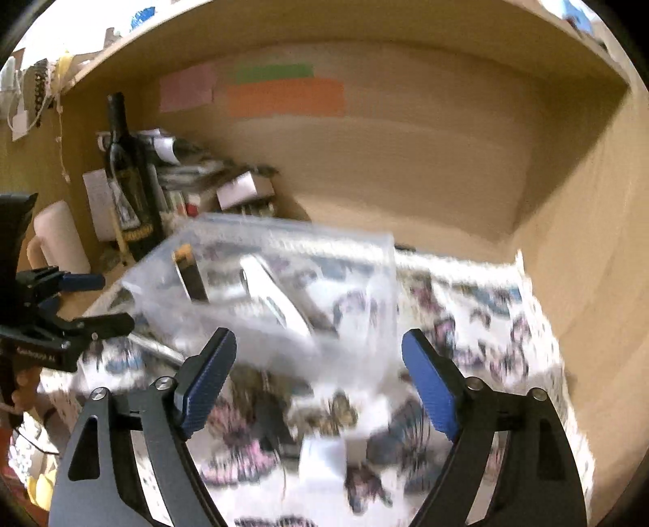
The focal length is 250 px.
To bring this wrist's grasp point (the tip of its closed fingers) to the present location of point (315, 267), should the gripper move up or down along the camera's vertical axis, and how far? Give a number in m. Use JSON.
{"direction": "up", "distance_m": 0.039}

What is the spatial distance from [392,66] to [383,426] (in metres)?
0.43

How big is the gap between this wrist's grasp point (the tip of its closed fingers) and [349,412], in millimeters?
100

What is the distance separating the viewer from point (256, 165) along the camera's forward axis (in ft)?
1.33

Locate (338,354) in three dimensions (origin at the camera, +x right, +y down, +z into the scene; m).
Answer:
(0.014, 0.058, 0.166)

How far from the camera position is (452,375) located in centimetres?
7.4

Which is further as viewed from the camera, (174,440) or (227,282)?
(227,282)

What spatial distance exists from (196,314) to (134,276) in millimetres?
97

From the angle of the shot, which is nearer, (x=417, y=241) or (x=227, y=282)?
(x=227, y=282)

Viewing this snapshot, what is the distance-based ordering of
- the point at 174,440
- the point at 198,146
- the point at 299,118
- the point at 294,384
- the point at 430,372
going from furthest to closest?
the point at 198,146 > the point at 299,118 > the point at 294,384 > the point at 430,372 > the point at 174,440

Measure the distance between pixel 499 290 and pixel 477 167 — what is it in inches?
7.39

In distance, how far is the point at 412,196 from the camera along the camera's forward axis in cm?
36.8

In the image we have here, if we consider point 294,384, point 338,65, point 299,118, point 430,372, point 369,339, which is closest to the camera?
point 430,372

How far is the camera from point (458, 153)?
30.5 centimetres

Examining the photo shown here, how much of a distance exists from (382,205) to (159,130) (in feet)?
1.22

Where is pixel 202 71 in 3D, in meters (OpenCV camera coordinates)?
(-0.210, -0.358, 0.313)

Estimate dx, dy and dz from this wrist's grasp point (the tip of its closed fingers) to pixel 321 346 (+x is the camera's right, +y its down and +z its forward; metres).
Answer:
(0.002, 0.016, 0.036)

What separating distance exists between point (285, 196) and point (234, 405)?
1.132ft

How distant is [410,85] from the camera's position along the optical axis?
268 mm

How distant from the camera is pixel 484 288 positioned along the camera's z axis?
0.989 ft

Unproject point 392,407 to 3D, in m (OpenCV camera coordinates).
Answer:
(0.064, 0.117, 0.184)

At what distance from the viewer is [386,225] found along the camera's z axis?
40.7 cm

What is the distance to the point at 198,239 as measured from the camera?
0.31 metres

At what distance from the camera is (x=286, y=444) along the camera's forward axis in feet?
0.52

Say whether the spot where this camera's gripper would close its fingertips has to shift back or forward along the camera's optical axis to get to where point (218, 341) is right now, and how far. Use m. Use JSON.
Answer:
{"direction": "back", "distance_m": 0.033}

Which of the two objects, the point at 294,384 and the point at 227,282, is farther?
the point at 227,282

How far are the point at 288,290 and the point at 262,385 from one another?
131 millimetres
